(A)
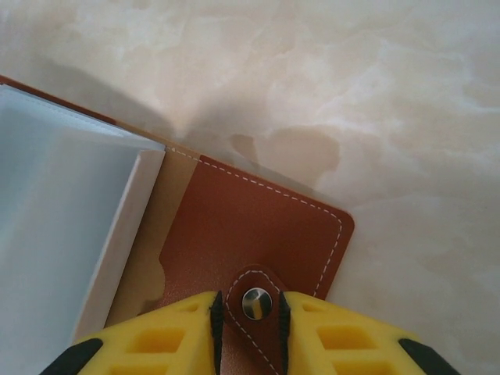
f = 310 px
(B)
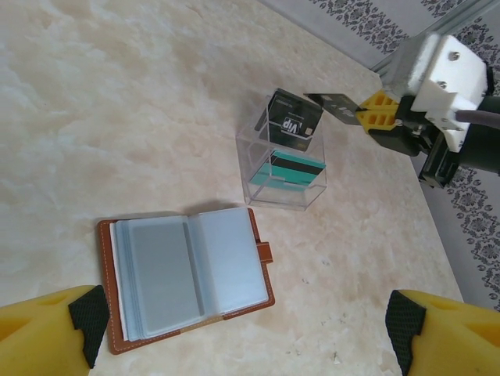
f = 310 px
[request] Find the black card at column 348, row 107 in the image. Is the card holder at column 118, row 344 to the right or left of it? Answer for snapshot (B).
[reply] left
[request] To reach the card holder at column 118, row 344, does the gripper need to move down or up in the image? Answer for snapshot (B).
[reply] down
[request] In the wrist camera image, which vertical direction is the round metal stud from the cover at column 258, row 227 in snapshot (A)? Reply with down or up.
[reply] down
